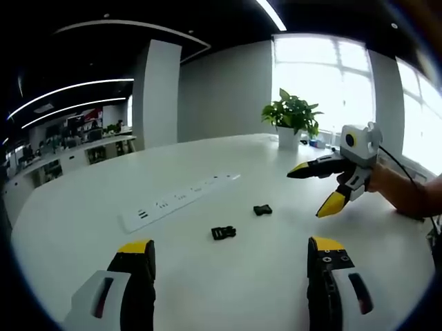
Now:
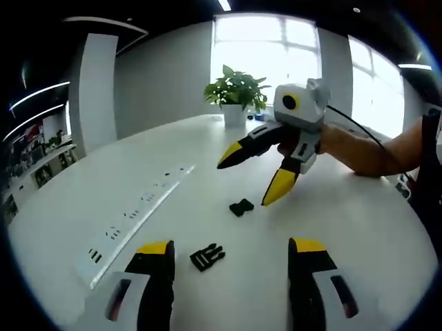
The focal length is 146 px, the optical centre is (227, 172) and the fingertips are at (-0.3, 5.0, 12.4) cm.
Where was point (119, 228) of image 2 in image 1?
[167, 202]
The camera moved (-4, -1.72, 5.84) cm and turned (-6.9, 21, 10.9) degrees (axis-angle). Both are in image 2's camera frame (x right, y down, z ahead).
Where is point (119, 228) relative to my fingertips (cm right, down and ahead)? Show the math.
Match in image 1: (167, 202)
Lens distortion: too large to triangulate
Depth ≈ 14.4 cm
Right of the camera ≈ -14.3 cm
Down from the camera ≈ 7.4 cm
From the fingertips = (right, down, depth) − fingertips = (-14.3, 7.4, 14.4) − (-0.3, 5.0, 12.4) = (-14.0, 2.4, 2.0) cm
Between the fingers? no
